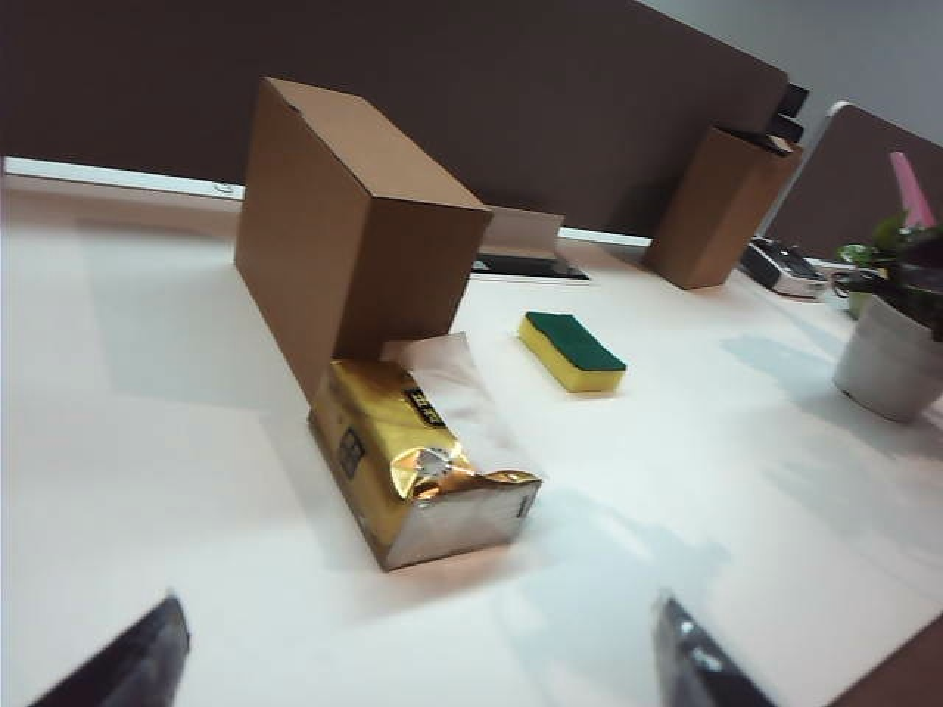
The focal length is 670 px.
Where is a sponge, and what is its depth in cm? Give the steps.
Pixel: (572, 351)
Opposite edges: (526, 312), (611, 392)
Apparent size = sqrt((611 - 526)**2 + (392 - 312)**2) = 117 px
True size ~ 12.0 cm
Distance = focal length * true size / apparent size = 670 * 12.0 / 117 = 68.7 cm
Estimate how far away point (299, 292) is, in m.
0.50
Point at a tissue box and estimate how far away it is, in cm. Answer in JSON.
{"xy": [422, 473], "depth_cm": 38.0}
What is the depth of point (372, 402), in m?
0.42
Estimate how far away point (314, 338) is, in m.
0.48
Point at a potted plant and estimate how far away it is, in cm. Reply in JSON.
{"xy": [893, 355], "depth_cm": 86.9}
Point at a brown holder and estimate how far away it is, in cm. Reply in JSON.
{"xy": [724, 206], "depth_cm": 103.0}
